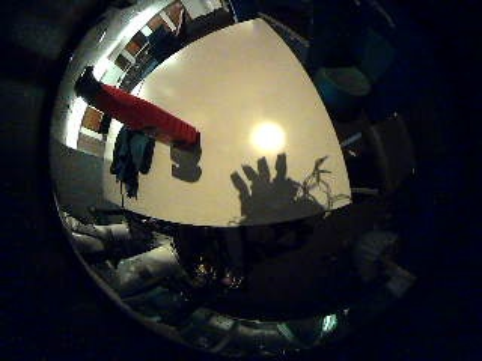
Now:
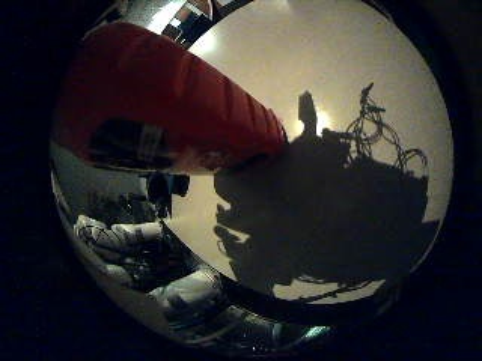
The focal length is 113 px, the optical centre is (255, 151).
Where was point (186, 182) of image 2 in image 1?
[149, 162]
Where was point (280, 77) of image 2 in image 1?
[196, 102]
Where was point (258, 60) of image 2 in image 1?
[190, 93]
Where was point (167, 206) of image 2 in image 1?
[134, 189]
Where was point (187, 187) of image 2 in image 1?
[150, 165]
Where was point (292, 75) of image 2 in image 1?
[200, 101]
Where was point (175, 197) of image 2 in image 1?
[141, 178]
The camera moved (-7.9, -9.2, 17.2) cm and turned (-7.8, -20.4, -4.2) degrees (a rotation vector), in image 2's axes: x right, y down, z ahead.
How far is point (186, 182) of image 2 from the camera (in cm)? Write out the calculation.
Same point in image 1: (149, 162)
Lens distortion: too large to triangulate
Depth by eye ≈ 20.0 cm
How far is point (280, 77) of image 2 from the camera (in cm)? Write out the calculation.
Same point in image 1: (196, 102)
Lens distortion: too large to triangulate
Depth by eye ≈ 12.1 cm
